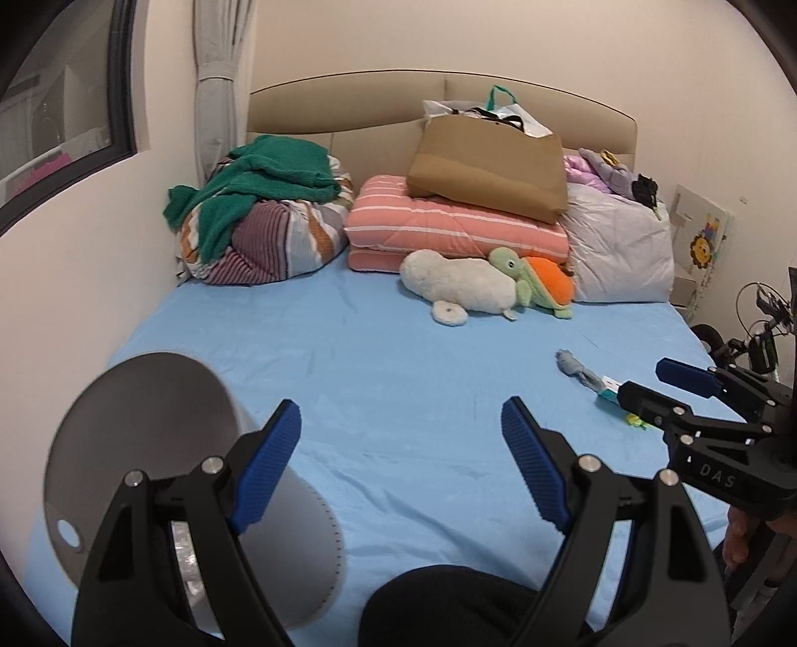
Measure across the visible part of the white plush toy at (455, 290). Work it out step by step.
True span ≈ 27.6 cm
Endpoints: (402, 281), (515, 301)
Span in the image = √((515 - 402)² + (301 - 281)²) = 115 px
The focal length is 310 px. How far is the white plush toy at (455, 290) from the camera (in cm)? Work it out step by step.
Depth = focal length × true span / span in the image = 310 × 27.6 / 115 = 74.4 cm
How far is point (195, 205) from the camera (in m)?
0.782
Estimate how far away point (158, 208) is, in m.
0.712
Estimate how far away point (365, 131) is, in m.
1.034
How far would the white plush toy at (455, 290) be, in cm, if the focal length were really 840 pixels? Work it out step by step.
Depth = focal length × true span / span in the image = 840 × 27.6 / 115 = 201.6 cm
